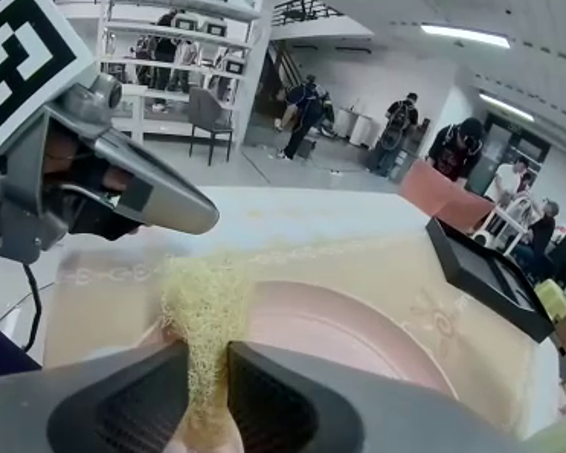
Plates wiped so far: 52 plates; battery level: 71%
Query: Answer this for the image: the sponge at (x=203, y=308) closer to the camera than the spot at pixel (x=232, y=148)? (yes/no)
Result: yes
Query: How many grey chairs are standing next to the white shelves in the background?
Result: There is one grey chair next to the shelves.
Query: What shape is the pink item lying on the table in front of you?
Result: Round
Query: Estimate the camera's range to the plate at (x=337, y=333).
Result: around 0.6 feet
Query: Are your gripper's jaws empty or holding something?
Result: They are holding a pale yellow, mesh-like item.
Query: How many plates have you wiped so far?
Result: 52 plates
